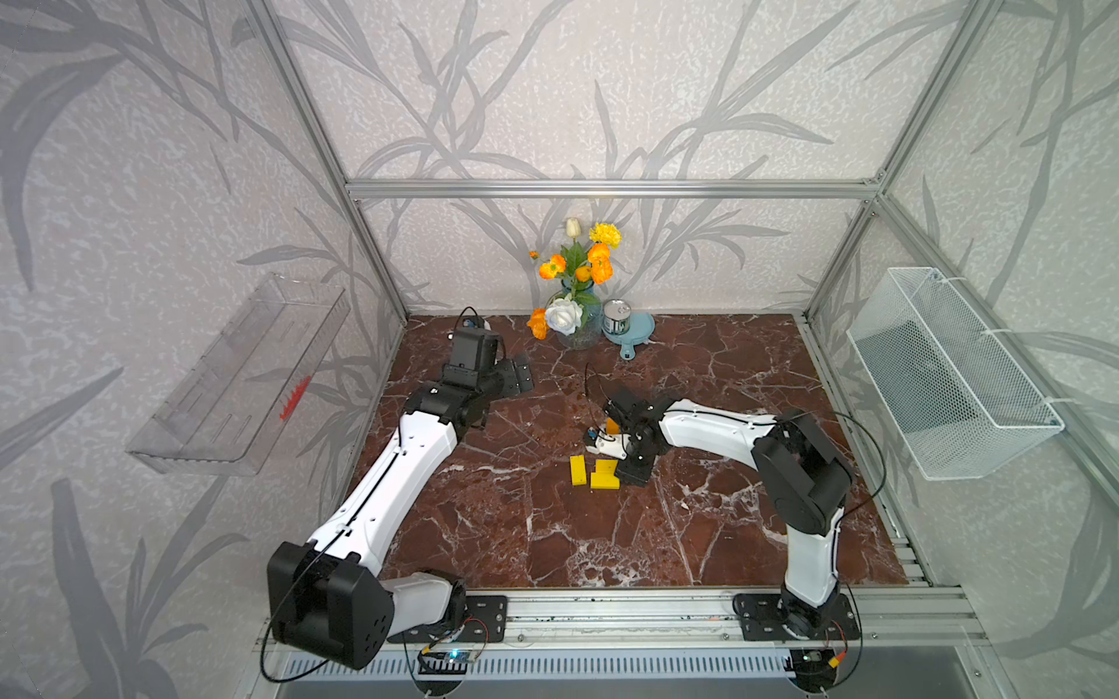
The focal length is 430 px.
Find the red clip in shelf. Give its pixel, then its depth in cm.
(296, 396), 67.0 cm
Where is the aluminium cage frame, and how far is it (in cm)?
(362, 190), 95.1 cm
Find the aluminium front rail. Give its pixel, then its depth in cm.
(934, 618), 76.4 cm
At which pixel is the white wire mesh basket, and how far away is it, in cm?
(985, 420), 59.6 cm
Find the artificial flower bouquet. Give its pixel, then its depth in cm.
(587, 260), 78.6 cm
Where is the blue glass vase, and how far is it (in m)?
(576, 292), 1.009 m
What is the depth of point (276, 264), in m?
0.79
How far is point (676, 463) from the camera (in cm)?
94.1
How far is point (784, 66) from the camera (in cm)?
80.2
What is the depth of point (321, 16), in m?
0.73
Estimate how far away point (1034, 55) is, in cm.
65.5
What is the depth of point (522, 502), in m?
0.89
